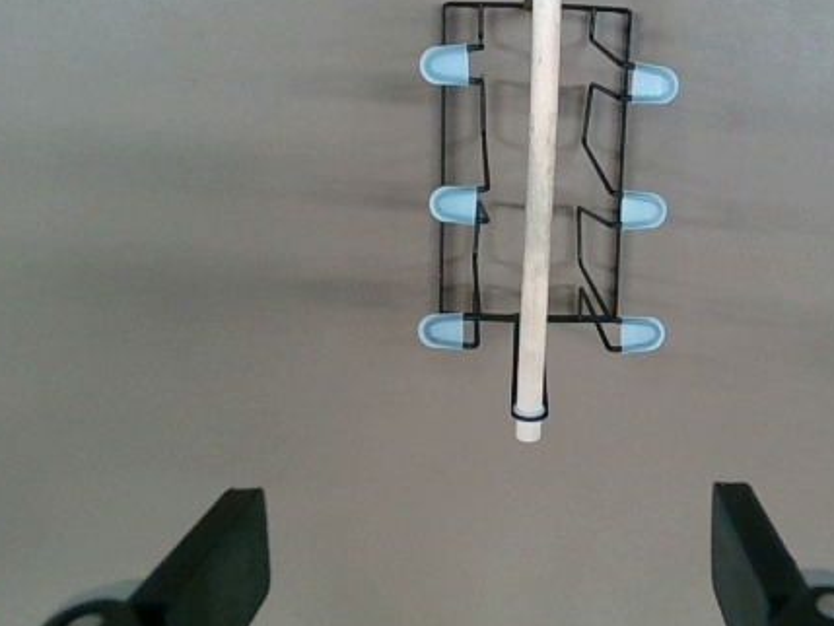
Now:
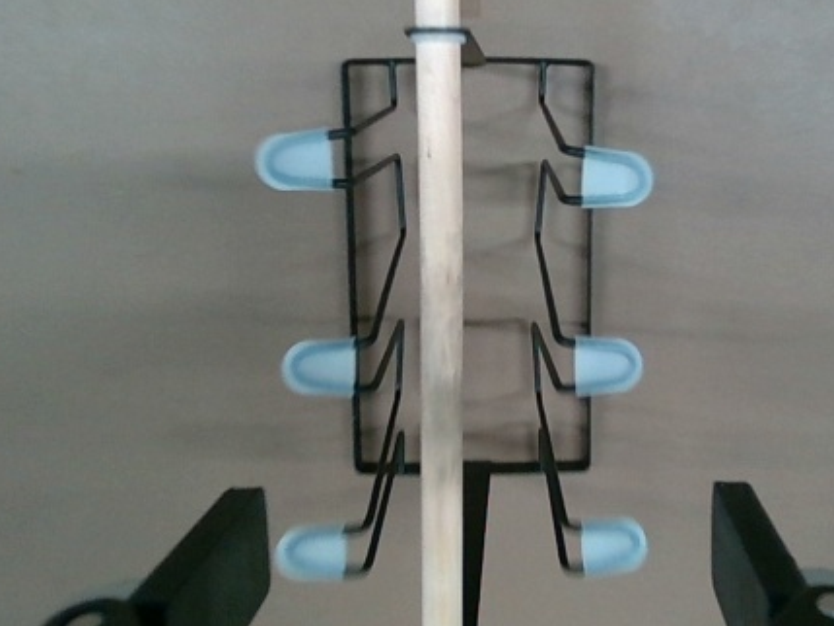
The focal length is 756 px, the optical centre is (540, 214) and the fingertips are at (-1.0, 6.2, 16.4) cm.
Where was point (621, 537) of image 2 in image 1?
[647, 328]
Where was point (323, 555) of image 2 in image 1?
[450, 333]
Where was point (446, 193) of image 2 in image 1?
[549, 106]
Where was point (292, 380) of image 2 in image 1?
[434, 211]
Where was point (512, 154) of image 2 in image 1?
[567, 79]
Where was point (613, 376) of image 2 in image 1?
[647, 218]
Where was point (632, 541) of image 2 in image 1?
[655, 331]
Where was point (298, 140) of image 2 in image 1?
[446, 52]
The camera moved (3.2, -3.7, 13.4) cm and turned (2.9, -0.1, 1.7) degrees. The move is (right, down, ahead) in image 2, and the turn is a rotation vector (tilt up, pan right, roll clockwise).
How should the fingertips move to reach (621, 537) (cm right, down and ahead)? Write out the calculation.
Same point in image 1: (647, 328)
Lens distortion: small
Without the rotation = (647, 328) rotated by (-2.9, 0.1, -1.7) degrees = (653, 364)
Disparity in y = 364 - 537 = -173 px
Pixels from centre = 364 - 214 = 150 px
Depth = (focal length * move down - pixels from centre * move ahead) / disparity = (756 * (-3.7) - 150 * 13.4) / (-173) = (-2797.2 - 2010) / (-173) = -4807.2 / (-173) = 27.8 cm
Right of the camera = (x - centre x) * depth / focal length = (621 - 540) * 27.8 / 756 = 3.0 cm
Down from the camera = (y - centre y) * depth / focal length = (537 - 214) * 27.8 / 756 = 11.9 cm
From the fingertips = (right, down, depth) - fingertips = (3.0, 11.9, 27.8) - (-1.0, 6.2, 16.4) = (4.0, 5.7, 11.4) cm
Would closing now pinch that exact spot? no
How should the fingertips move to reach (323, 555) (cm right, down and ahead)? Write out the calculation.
Same point in image 1: (450, 333)
Lens distortion: small
Without the rotation = (450, 333) rotated by (-2.9, 0.1, -1.7) degrees = (455, 375)
Disparity in y = 375 - 555 = -180 px
Pixels from centre = 375 - 214 = 161 px
Depth = (focal length * move down - pixels from centre * move ahead) / disparity = (756 * (-3.7) - 161 * 13.4) / (-180) = (-2797.2 - 2157.4) / (-180) = -4954.6 / (-180) = 27.5 cm
Right of the camera = (x - centre x) * depth / focal length = (323 - 540) * 27.5 / 756 = -7.9 cm
Down from the camera = (y - centre y) * depth / focal length = (555 - 214) * 27.5 / 756 = 12.4 cm
From the fingertips = (right, down, depth) - fingertips = (-7.9, 12.4, 27.5) - (-1.0, 6.2, 16.4) = (-6.9, 6.2, 11.1) cm
Would closing now pinch that exact spot? no
